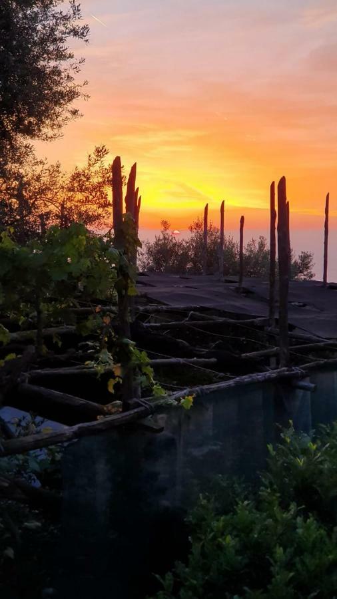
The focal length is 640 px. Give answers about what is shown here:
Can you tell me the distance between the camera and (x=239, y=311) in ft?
43.5

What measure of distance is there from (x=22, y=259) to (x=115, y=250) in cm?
86

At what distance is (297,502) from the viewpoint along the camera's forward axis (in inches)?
244

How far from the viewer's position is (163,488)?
6.10m

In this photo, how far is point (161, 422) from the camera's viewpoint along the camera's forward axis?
618 centimetres

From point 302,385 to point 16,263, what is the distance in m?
5.26

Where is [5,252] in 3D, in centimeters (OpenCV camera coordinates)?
(-113, -33, 446)

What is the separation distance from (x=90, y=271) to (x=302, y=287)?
1430 centimetres

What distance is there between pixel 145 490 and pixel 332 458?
200 centimetres

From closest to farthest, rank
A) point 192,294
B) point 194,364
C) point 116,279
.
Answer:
point 116,279 < point 194,364 < point 192,294

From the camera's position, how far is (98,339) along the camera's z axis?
7.27 m

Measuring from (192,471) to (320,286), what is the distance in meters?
13.8

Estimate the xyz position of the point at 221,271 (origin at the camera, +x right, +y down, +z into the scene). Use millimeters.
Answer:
(1858, -970, 22547)

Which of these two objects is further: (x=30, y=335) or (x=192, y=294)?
(x=192, y=294)

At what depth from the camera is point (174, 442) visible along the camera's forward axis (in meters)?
6.33

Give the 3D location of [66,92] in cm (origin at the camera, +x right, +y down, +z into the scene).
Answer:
(-263, -532, 1655)

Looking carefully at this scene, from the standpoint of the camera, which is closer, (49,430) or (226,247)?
(49,430)

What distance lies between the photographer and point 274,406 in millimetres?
8406

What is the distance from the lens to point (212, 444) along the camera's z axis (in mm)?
6953

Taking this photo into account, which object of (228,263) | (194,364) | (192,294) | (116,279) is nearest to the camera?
(116,279)

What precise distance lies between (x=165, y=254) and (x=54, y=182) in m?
20.7

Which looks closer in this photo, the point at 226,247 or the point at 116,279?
the point at 116,279

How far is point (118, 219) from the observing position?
660 cm
